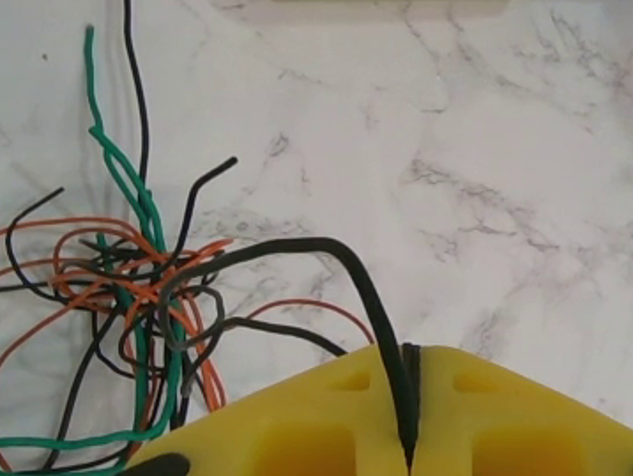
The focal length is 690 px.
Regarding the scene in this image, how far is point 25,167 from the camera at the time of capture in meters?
0.281

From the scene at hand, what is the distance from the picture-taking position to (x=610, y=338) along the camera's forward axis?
44.7 cm

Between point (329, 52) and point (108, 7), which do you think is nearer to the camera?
point (108, 7)

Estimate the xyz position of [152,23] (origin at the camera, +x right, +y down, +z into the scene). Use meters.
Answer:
(-0.073, -0.096, 0.312)

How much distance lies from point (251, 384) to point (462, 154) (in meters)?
0.179

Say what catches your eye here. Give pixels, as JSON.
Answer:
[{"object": "black cable", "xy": [322, 246]}]

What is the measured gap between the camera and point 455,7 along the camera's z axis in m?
0.409

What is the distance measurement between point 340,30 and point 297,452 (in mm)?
316

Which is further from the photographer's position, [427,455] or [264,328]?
[264,328]

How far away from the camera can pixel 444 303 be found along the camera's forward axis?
0.378m

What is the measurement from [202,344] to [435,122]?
0.183 meters

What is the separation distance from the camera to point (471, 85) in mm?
408

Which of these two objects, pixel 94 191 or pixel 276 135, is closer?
pixel 94 191

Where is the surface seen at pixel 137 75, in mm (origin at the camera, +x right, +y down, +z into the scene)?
(-76, -70, 303)

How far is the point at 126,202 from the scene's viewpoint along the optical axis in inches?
11.75

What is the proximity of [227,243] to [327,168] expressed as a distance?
0.221 ft

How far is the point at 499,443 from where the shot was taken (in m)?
0.072

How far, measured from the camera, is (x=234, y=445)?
0.232ft
